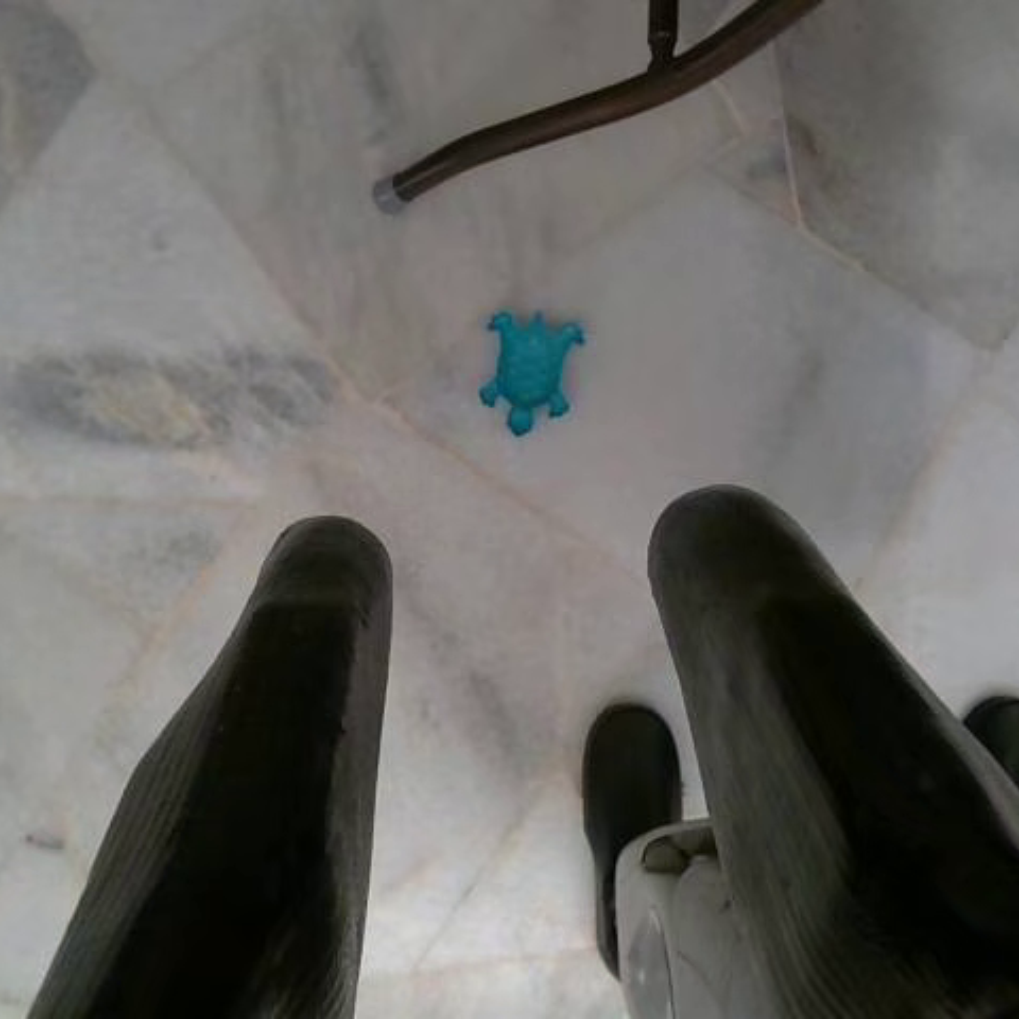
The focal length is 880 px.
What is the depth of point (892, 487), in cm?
64.0
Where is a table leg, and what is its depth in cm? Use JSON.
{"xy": [591, 107], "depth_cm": 53.8}
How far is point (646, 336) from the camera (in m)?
0.655
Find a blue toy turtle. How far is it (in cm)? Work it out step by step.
Location: (529, 366)
Edges: (525, 435), (538, 312)
Size in pixels = sqrt((538 - 525)^2 + (435 - 312)^2) = 124 px
Physical size: about 9.2 cm
Depth = focal length * physical size / size in pixels = 880 * 9.2 / 124 = 65.3 cm
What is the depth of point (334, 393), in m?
0.671
